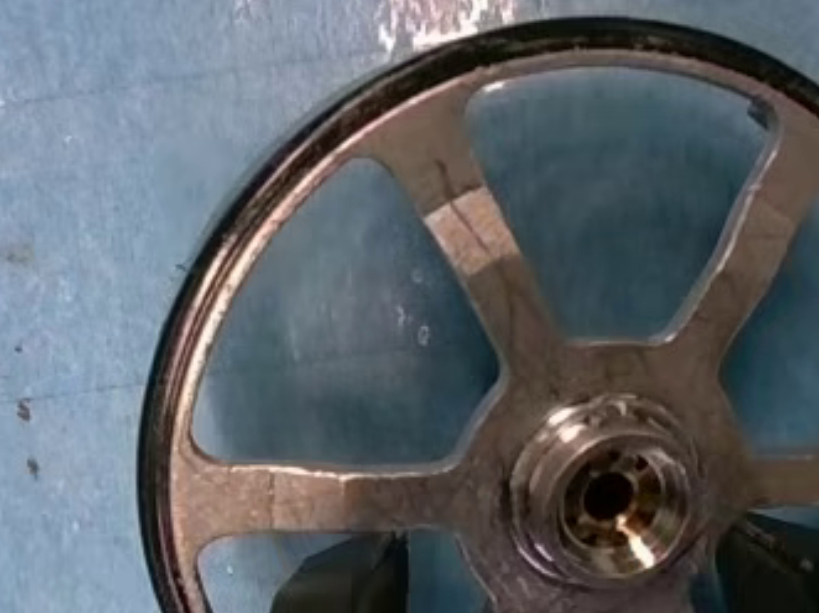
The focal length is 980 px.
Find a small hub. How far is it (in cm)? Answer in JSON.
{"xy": [600, 488], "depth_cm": 10.1}
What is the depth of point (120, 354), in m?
0.11
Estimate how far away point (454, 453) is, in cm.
10.4
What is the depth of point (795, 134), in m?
0.10
